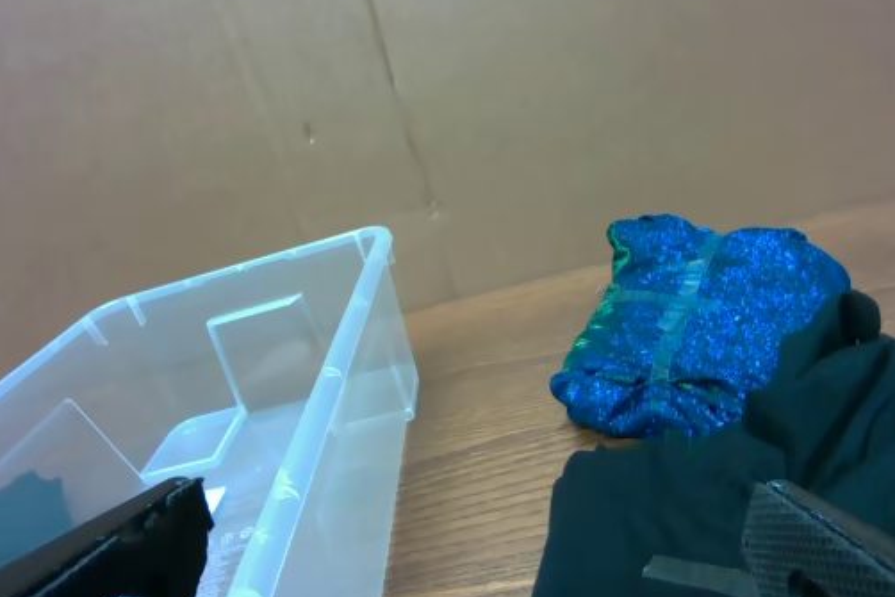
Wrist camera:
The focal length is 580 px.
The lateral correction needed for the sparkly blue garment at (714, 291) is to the right.
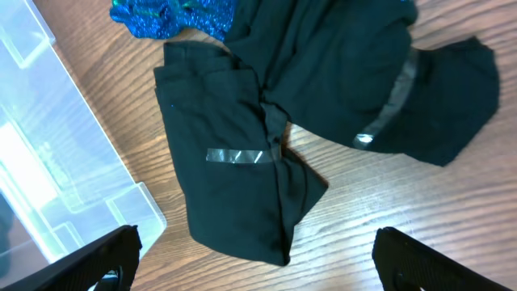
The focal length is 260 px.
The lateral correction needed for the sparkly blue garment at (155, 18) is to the left.
